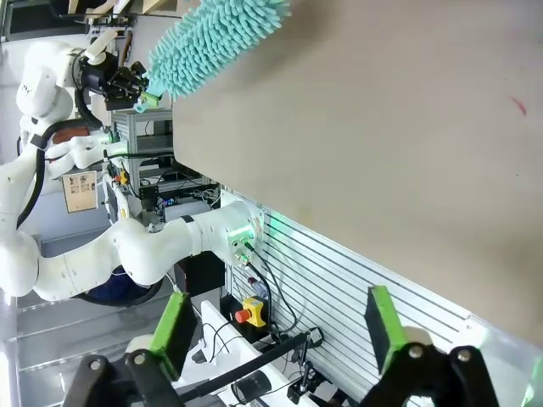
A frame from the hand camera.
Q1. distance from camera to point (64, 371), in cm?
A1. It's roughly 248.4 centimetres from the lens.

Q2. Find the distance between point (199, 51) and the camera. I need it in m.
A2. Roughly 0.434 metres.

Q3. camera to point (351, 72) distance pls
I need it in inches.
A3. Looks like 15.6 inches.

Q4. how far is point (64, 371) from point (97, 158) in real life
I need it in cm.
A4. I'd say 245.8 centimetres.

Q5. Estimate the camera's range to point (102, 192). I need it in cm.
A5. Its depth is about 258.0 centimetres.

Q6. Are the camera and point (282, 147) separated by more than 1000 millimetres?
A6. nope

